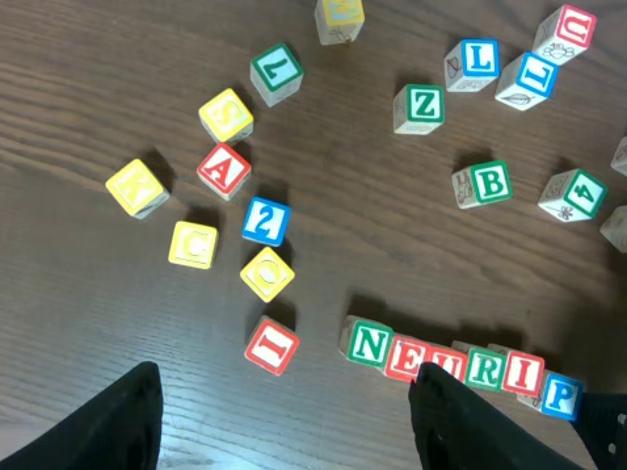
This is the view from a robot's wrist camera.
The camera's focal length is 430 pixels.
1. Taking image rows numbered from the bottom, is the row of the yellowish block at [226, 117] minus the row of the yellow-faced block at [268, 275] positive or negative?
positive
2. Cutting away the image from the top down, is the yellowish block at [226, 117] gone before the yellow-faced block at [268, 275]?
yes
